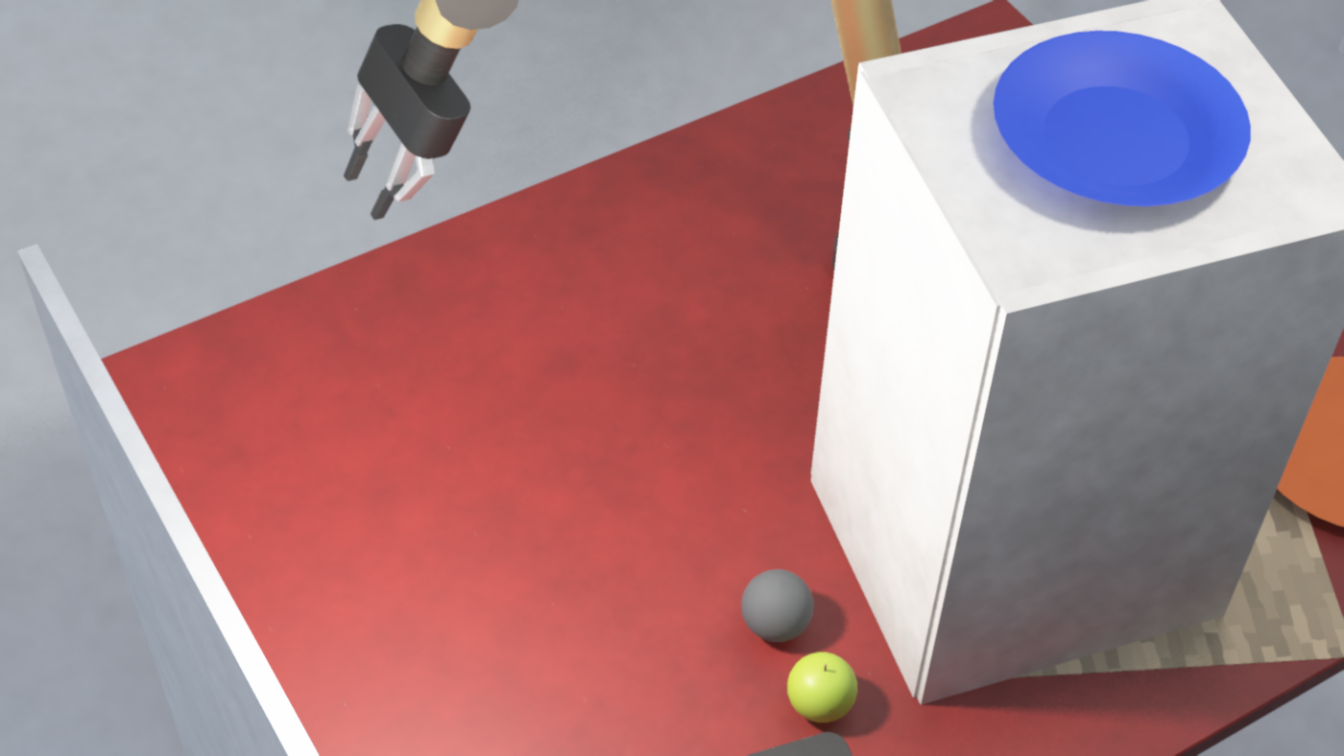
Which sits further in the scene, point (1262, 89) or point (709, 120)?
point (709, 120)

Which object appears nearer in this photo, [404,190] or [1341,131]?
[404,190]

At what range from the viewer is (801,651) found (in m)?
1.883

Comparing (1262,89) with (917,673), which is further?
(917,673)

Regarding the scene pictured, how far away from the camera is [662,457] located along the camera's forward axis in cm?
202.5

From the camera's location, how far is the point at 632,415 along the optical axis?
205.8 cm

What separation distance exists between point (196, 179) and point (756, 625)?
1.948 metres

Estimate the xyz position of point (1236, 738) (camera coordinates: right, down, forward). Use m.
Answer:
(0.785, 0.502, 2.827)

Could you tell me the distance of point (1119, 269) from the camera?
1.464 metres

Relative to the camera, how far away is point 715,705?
1844mm

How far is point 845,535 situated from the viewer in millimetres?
1939

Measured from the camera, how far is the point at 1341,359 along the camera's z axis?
6.889ft

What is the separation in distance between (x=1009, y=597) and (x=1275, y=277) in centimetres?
38.9

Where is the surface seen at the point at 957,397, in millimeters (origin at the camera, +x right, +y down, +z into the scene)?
(219, 15, 1558)

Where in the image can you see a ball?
(777,605)

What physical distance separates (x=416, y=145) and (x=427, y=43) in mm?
98

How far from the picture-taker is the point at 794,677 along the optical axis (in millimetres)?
1812

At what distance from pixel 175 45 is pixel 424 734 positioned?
2.213m
